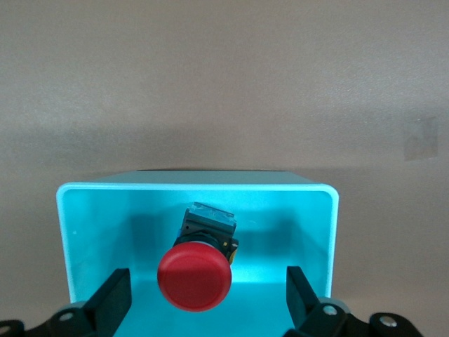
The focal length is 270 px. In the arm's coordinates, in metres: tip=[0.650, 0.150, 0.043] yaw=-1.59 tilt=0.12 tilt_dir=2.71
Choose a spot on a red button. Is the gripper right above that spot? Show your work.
Red button: at (195, 275)
Where the gripper would land: (209, 274)
Offset right in the picture ≈ -0.004 m
Offset up in the picture ≈ 0.016 m
Picture right, in the arm's axes = (cos(yaw), sin(yaw)) = (cos(-1.59), sin(-1.59)) = (-0.019, -1.000)
Picture up, in the arm's axes = (-sin(yaw), cos(yaw)) = (1.000, -0.019)
Move = offset right * picture right + offset up * picture up = -0.004 * (-0.019, -1.000) + 0.016 * (1.000, -0.019) = (0.016, 0.004) m
Target = tip + move = (0.650, 0.150) + (0.016, 0.004) = (0.666, 0.154) m
Distance to move = sqrt(0.016^2 + 0.004^2) = 0.016 m
Lined up (within 0.02 m)? 0.016 < 0.02, so yes
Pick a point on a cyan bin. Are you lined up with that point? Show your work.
Cyan bin: at (77, 225)
Where the gripper would land: (209, 274)
Offset right in the picture ≈ -0.071 m
Offset up in the picture ≈ 0.037 m
Picture right, in the arm's axes = (cos(yaw), sin(yaw)) = (cos(-1.59), sin(-1.59)) = (-0.019, -1.000)
Picture up, in the arm's axes = (-sin(yaw), cos(yaw)) = (1.000, -0.019)
Move = offset right * picture right + offset up * picture up = -0.071 * (-0.019, -1.000) + 0.037 * (1.000, -0.019) = (0.038, 0.070) m
Target = tip + move = (0.650, 0.150) + (0.038, 0.070) = (0.688, 0.220) m
Distance to move = sqrt(0.038^2 + 0.070^2) = 0.080 m
Lined up (within 0.02 m)? 0.080 >= 0.02, so no
